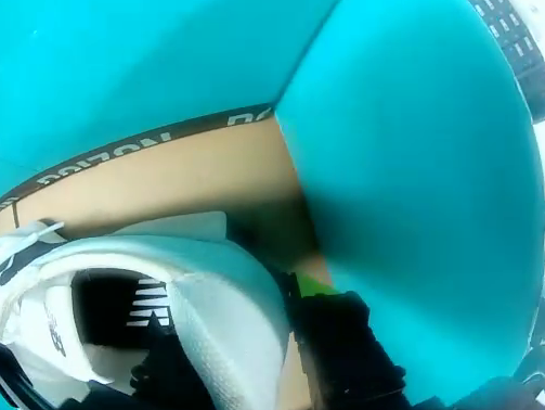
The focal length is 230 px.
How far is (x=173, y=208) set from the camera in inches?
5.57

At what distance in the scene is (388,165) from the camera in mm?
79

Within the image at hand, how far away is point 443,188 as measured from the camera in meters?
0.06

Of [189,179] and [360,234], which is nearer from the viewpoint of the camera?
[360,234]

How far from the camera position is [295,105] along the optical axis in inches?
5.04

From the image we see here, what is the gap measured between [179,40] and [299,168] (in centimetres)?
11.3

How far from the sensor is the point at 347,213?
4.67 inches

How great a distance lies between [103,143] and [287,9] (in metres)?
0.12

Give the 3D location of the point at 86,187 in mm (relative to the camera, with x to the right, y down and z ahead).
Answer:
(-134, -10, 124)

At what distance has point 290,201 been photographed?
162 mm

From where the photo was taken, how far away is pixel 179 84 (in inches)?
3.39

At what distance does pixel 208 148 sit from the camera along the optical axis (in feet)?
0.49

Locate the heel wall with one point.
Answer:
(225, 316)

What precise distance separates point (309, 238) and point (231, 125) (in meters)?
0.10

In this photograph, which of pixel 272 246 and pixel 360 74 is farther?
pixel 272 246

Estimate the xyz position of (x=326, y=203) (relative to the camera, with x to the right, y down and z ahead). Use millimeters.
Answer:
(33, -1, 137)

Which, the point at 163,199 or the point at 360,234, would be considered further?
the point at 163,199

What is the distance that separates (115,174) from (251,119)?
106 mm
